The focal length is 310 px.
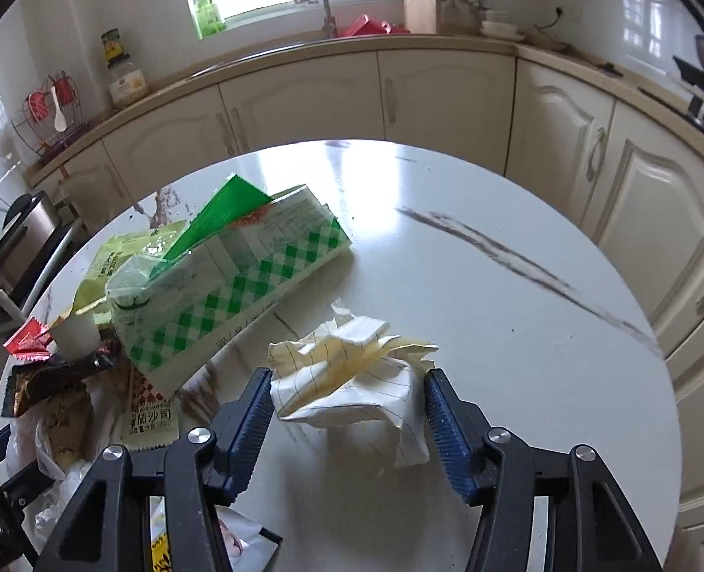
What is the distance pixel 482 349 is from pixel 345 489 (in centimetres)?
8.7

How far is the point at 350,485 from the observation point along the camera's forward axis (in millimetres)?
103

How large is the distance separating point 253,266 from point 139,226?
212 mm

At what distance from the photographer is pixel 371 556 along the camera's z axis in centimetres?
8.2

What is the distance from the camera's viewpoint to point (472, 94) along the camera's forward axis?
0.730 meters

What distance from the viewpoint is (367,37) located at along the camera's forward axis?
614 millimetres

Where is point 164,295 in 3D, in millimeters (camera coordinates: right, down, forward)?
(-89, 4, 129)

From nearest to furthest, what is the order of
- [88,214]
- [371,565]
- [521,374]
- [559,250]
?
1. [371,565]
2. [521,374]
3. [559,250]
4. [88,214]

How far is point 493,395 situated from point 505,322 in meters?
0.040

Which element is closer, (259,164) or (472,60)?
(259,164)

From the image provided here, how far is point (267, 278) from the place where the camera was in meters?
0.154

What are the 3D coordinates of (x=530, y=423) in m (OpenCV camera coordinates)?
(0.077, 0.058, 0.107)

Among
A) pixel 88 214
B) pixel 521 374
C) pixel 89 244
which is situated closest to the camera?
pixel 521 374

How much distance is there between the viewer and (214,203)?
0.144 m

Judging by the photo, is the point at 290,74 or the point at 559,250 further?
the point at 290,74

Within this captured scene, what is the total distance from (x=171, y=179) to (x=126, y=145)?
0.196 meters

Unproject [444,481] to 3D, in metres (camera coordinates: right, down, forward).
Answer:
(0.036, 0.075, 0.099)

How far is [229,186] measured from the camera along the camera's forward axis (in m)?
0.148

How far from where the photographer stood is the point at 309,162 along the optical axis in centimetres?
28.4

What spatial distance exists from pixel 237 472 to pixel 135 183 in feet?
3.352

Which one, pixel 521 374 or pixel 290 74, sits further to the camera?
pixel 290 74

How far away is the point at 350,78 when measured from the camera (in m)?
0.677

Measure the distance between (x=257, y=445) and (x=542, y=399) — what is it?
0.119 metres
